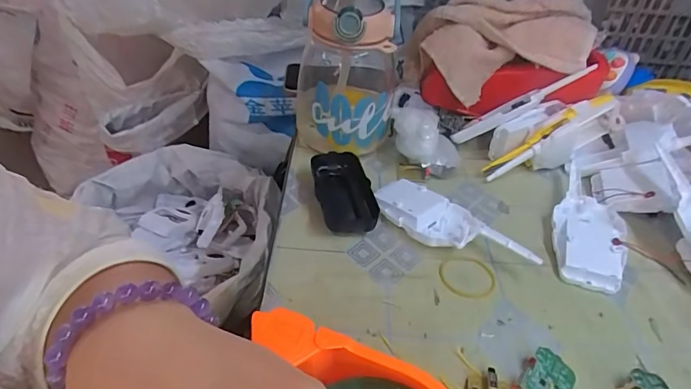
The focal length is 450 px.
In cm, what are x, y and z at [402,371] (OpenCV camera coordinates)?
(3.1, 9.6, 24.5)

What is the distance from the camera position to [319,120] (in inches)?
19.39

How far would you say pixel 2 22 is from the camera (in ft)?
4.613

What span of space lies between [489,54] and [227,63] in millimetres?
427

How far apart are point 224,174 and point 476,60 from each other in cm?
44.4

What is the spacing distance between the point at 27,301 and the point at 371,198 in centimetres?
28.9

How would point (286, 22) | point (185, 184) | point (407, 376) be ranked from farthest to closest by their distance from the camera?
point (185, 184) → point (286, 22) → point (407, 376)

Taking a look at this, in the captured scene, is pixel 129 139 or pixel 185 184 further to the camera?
pixel 129 139

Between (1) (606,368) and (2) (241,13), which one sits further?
(2) (241,13)

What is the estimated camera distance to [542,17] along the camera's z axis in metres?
0.512

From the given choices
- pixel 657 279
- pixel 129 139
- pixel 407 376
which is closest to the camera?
pixel 407 376

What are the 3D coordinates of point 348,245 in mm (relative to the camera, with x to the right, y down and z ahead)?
(3, 47, 416)

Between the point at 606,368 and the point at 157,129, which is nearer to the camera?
the point at 606,368

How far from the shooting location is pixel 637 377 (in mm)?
320

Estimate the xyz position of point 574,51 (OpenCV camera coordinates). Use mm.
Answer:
(249, -155, 492)

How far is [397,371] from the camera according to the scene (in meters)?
0.247

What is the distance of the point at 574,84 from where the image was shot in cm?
49.7

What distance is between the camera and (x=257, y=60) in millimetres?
740

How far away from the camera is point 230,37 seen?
71.1 centimetres

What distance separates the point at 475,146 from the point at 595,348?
0.873 feet

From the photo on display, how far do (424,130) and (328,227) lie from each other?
0.496 feet

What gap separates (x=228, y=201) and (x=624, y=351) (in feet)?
1.894

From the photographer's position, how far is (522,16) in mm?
510
